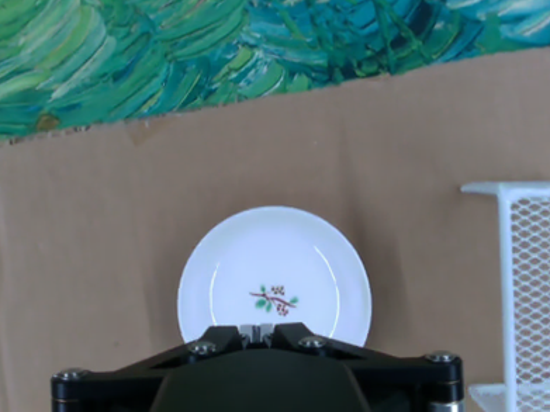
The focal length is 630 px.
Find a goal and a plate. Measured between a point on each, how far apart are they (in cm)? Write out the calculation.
Goal: at (525, 286), depth ≈ 35.1 cm
Plate: at (275, 274), depth ≈ 34.7 cm
Difference across the image ≈ 13.8 cm
Depth difference = 35.1 - 34.7 = 0.4 cm
Distance = √(difference across the image² + depth difference²) = √(13.8² + 0.4²) = 13.8 cm
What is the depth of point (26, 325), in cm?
36.0
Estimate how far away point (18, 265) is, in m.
0.361
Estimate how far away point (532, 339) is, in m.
0.346
